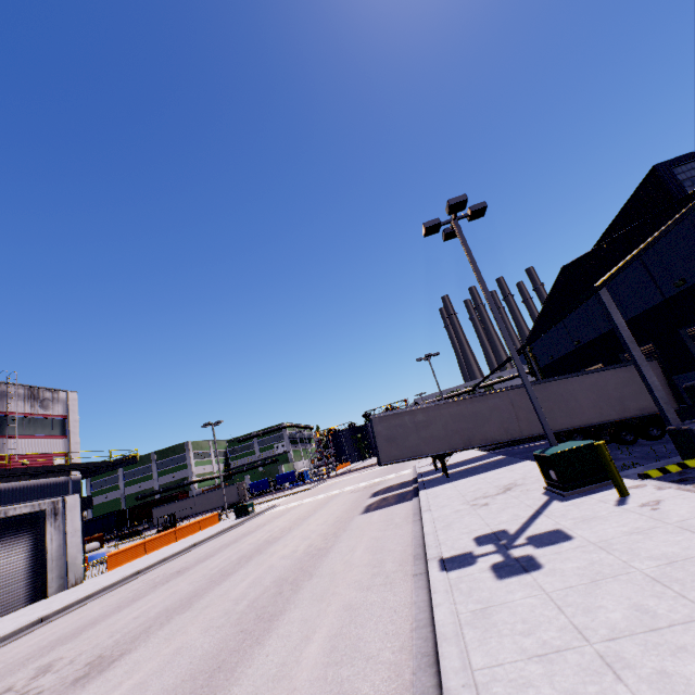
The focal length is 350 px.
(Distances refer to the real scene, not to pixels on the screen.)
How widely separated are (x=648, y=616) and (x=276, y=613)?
6.91 m

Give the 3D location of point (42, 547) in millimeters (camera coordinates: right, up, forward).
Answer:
(-16353, -10756, 18656)

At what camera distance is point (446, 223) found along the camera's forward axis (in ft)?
43.8

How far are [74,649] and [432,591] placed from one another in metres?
10.2

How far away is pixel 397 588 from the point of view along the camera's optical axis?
7.11m

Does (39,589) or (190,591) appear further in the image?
(39,589)

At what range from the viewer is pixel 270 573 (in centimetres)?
1104

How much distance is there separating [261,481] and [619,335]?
68774 millimetres

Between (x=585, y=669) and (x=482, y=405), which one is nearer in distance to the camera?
(x=585, y=669)

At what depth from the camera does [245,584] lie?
1065cm

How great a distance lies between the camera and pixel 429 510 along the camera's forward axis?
1188 centimetres

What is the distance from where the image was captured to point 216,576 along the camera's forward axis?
42.5ft

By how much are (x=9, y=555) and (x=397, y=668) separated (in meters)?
22.4

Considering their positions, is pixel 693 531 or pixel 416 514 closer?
pixel 693 531

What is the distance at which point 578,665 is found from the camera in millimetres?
3387

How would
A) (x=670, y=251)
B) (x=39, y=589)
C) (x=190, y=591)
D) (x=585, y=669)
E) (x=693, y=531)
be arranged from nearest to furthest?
(x=585, y=669) < (x=693, y=531) < (x=190, y=591) < (x=670, y=251) < (x=39, y=589)

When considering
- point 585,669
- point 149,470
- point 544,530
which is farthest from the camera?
point 149,470

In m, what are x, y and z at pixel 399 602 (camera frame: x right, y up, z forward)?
(0.96, -4.74, 6.47)

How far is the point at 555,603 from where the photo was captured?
177 inches

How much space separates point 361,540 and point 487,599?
759 centimetres

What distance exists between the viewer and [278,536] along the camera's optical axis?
1748 centimetres

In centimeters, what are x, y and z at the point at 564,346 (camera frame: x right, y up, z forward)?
(1686, 4, 2705)

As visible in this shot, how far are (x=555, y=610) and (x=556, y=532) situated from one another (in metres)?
2.90
